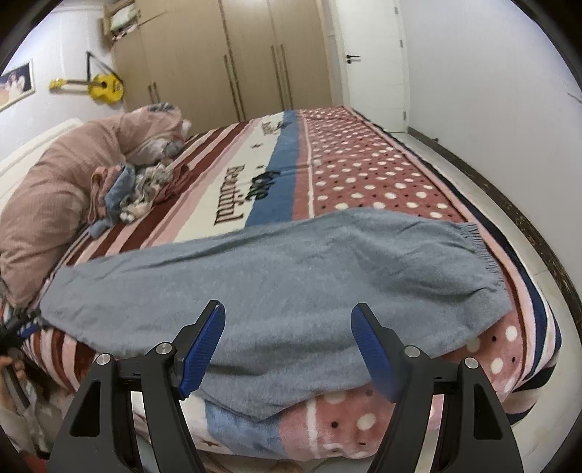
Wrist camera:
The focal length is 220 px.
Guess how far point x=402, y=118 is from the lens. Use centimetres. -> Roughly 225.2cm.
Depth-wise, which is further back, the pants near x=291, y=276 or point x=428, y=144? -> Point x=428, y=144 is farther.
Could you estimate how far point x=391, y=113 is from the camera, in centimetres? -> Somewhere near 222.9cm.
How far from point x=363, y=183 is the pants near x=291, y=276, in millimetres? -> Best guess: 249mm.
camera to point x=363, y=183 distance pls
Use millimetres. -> Close to 389mm.
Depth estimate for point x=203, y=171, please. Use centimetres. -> It's about 62.7cm away.
